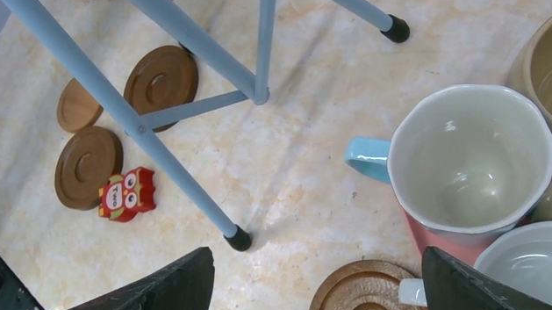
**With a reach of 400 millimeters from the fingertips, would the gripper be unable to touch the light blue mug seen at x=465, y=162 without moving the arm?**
no

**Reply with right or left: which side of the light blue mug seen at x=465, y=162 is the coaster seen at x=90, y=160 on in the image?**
left

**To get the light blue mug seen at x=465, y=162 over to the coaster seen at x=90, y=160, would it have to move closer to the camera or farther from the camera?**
farther

